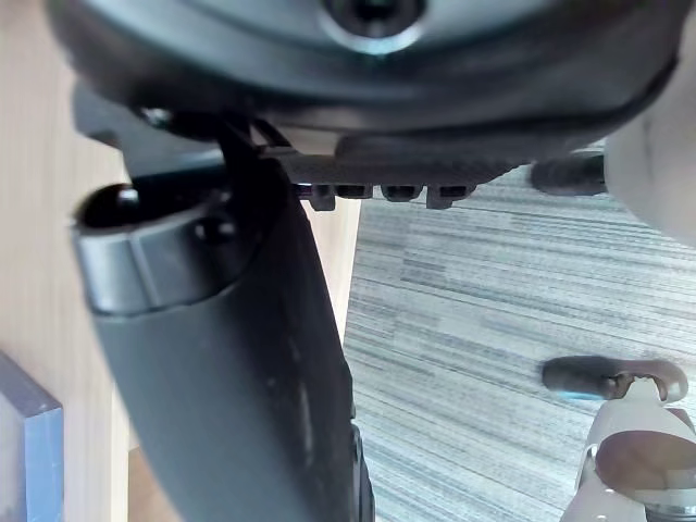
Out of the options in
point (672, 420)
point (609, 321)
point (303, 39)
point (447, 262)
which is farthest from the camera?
point (447, 262)

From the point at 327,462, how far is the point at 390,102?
75mm

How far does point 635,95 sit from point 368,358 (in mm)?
748

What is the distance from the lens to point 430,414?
69.7cm

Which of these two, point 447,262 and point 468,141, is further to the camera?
point 447,262

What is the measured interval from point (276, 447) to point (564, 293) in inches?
24.66

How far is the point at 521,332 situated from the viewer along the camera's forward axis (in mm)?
602

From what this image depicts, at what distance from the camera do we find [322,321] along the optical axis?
0.077m

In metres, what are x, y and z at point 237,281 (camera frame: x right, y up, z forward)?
(-0.019, -0.002, 0.053)

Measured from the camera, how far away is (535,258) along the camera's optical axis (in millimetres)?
584

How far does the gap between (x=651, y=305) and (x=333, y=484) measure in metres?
0.636

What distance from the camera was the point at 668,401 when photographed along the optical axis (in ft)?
1.627

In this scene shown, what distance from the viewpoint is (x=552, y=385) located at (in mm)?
577

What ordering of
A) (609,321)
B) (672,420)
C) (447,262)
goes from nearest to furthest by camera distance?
(672,420) → (609,321) → (447,262)

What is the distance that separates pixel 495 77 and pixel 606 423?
44.2cm

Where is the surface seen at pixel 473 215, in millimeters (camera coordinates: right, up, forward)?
(229, 100, 631)

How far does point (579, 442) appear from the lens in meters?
0.568

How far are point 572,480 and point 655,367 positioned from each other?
0.244 metres

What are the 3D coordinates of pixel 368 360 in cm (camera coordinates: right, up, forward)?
(3.2, -21.4, 76.3)

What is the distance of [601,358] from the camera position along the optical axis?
0.546m

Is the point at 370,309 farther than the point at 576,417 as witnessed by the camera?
Yes

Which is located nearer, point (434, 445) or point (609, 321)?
point (609, 321)

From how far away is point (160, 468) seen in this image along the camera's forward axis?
0.065 metres
